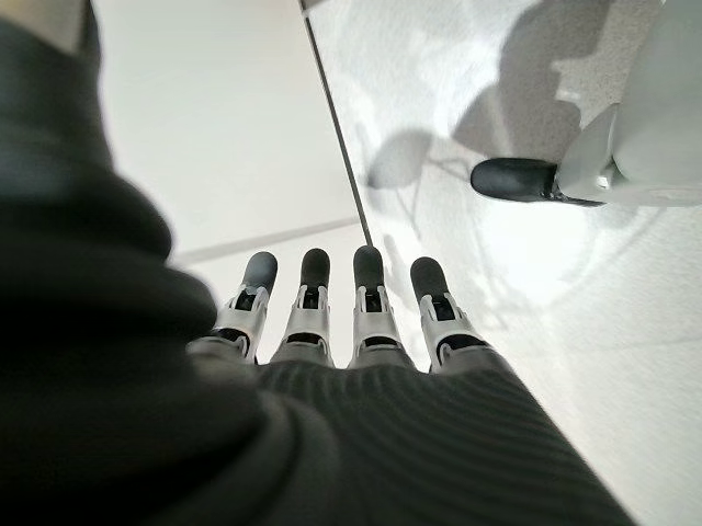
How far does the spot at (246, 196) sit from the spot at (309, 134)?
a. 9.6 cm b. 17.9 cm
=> b.
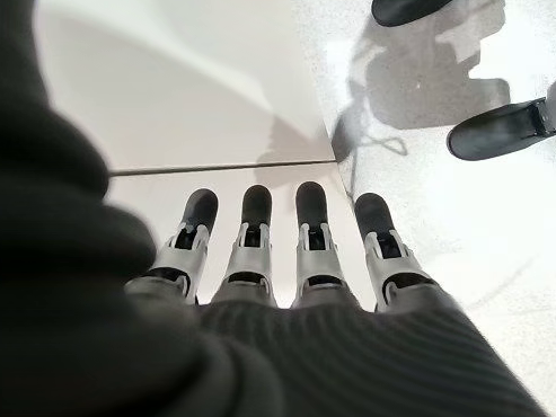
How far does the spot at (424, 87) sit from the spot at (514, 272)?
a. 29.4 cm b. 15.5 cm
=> a.
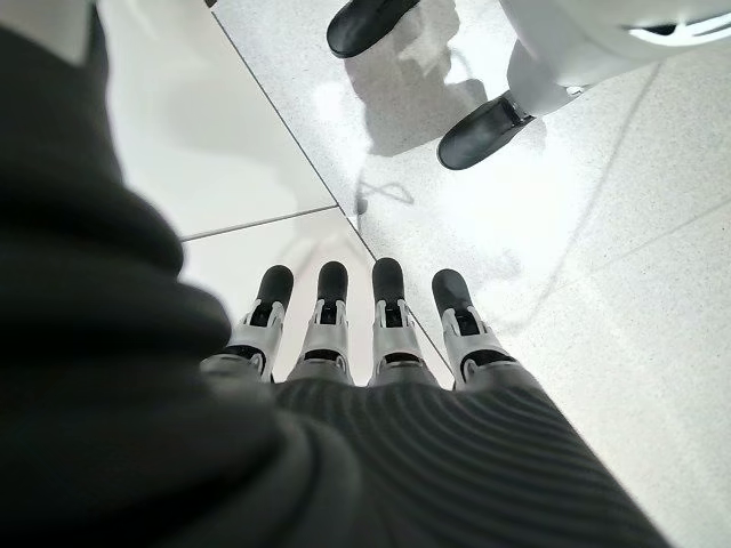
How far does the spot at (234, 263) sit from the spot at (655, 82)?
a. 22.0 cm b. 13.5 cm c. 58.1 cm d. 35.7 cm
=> c.
